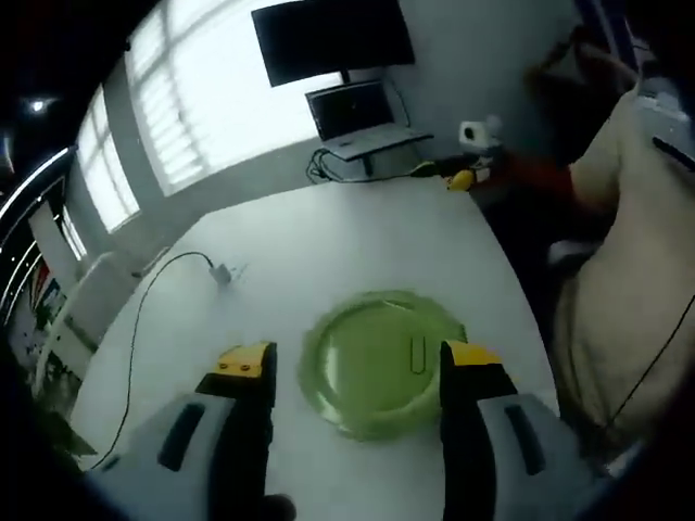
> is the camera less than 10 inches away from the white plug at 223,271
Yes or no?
No.
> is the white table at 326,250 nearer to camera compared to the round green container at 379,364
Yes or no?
No.
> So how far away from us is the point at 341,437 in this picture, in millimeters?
Around 193 millimeters.
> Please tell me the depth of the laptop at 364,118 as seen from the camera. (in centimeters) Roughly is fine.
Around 87 centimeters.
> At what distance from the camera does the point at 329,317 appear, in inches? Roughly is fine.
Around 10 inches.
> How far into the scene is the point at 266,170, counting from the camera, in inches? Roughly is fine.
Around 52 inches.
